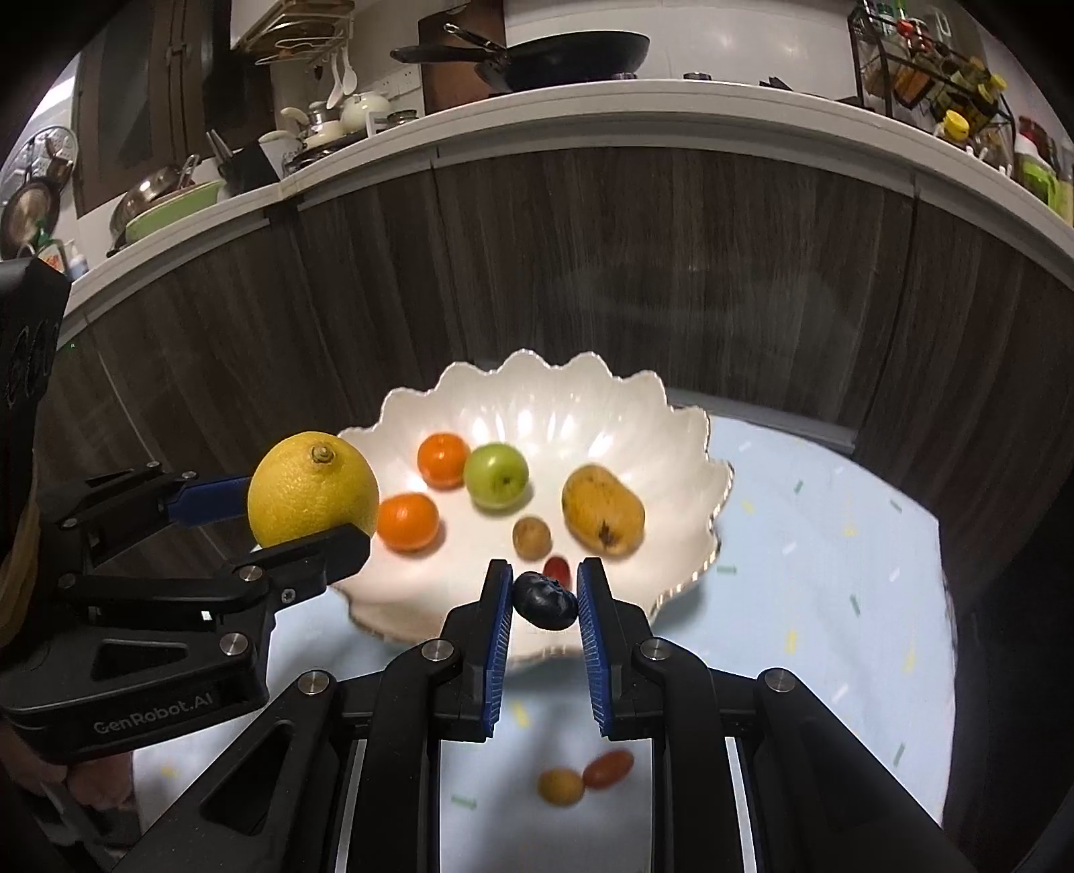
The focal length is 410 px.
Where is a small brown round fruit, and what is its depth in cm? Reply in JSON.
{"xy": [531, 538], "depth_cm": 26.6}
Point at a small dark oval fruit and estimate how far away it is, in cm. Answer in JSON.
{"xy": [542, 602], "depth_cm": 11.3}
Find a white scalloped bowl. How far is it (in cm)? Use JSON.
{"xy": [568, 416], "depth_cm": 35.9}
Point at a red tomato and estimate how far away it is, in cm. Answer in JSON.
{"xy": [408, 520], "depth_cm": 26.8}
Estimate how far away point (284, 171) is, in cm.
86.5
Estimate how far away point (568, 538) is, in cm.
28.9
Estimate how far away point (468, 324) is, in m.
0.60
